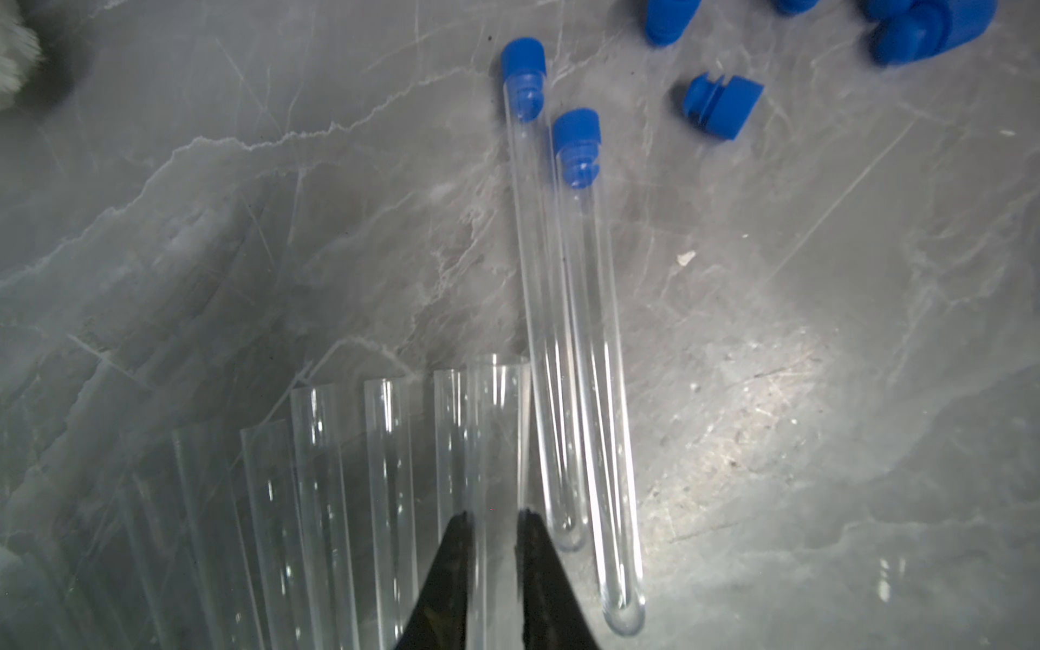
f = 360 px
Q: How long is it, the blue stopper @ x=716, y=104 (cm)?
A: 2.0cm.
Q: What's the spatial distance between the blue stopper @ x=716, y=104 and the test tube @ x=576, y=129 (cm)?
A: 4.4cm.
